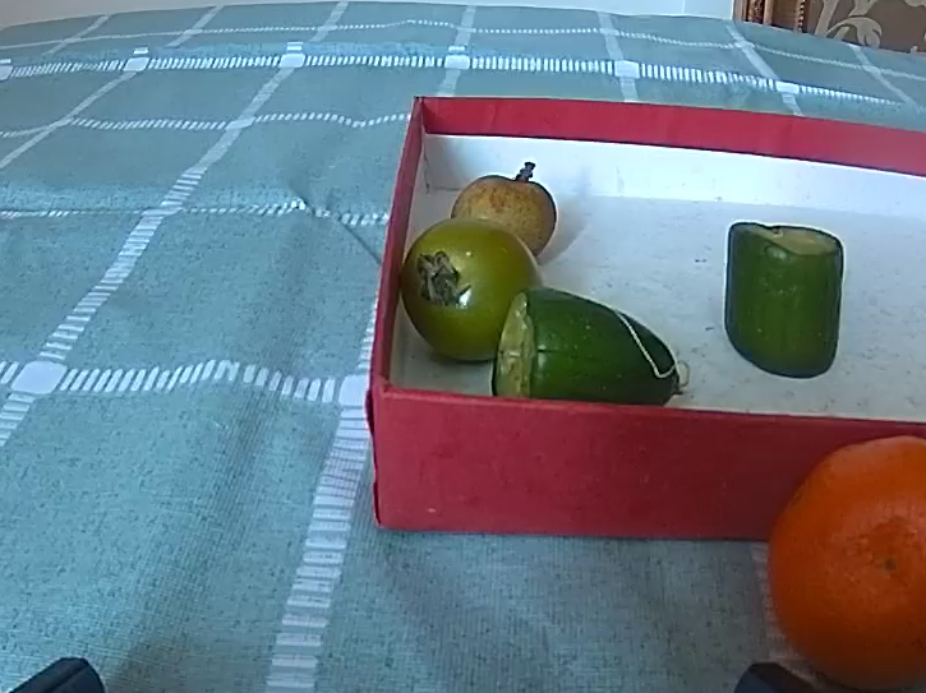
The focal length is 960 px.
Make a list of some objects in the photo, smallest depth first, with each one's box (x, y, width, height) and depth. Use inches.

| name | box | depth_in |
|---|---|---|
| green cucumber piece | [492, 287, 187, 119] | 7.6 |
| green tomato | [400, 218, 139, 143] | 8.5 |
| green cucumber piece | [724, 222, 120, 156] | 8.7 |

